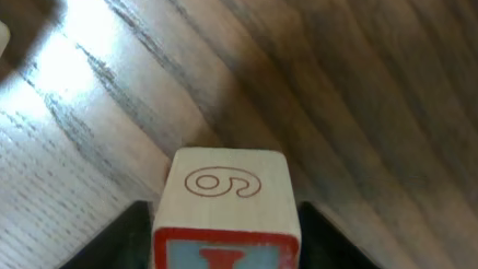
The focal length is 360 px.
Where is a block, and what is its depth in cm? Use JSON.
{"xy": [228, 236], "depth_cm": 7.2}
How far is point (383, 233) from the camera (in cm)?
10.7
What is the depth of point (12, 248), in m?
0.118
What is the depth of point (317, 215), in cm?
8.2
